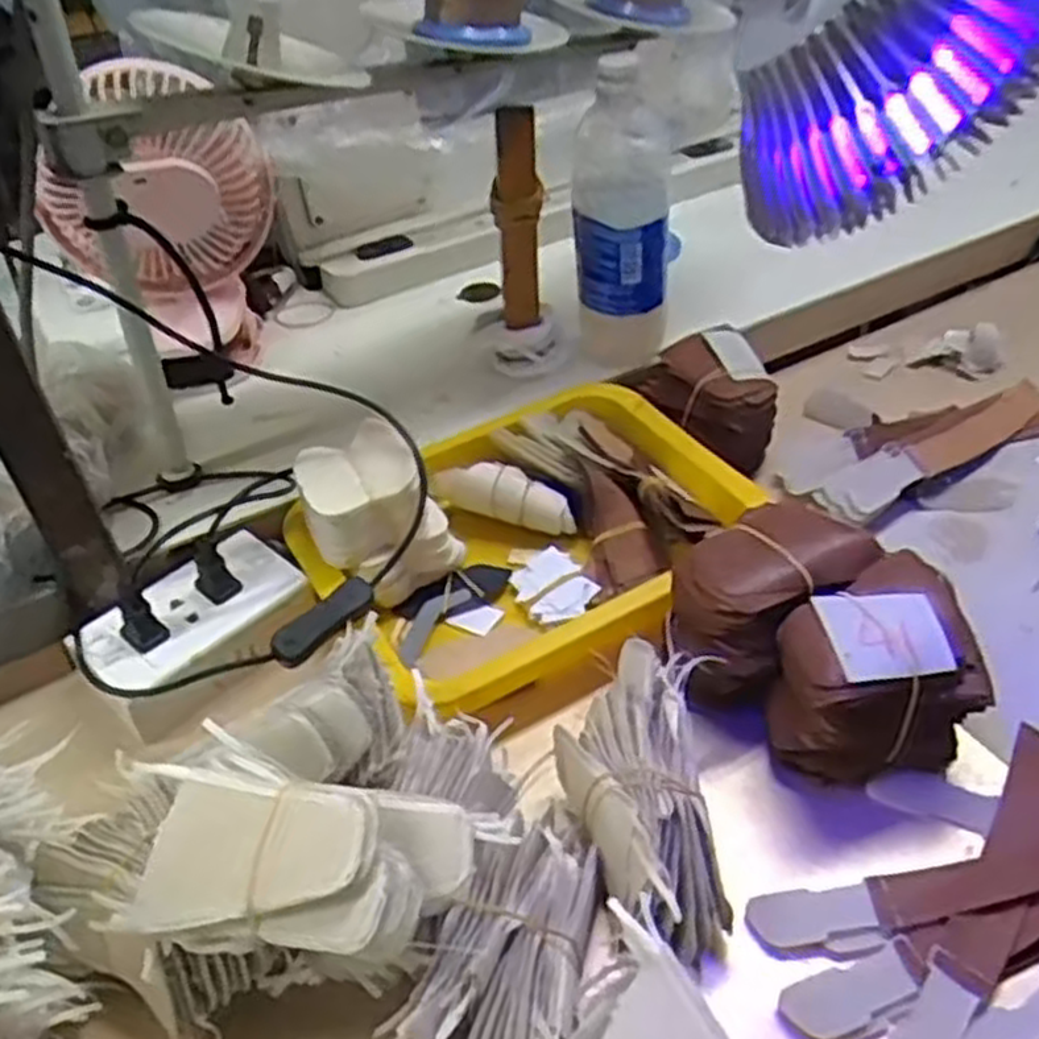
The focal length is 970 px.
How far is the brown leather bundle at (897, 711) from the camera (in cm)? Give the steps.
Edge pixels: (882, 553), (882, 773)
Actual size: about 10.8 cm
Apparent size = 773 - 553 = 220 px
Distance from the camera = focal length * actual size / apparent size = 970 * 10.8 / 220 = 47.6 cm
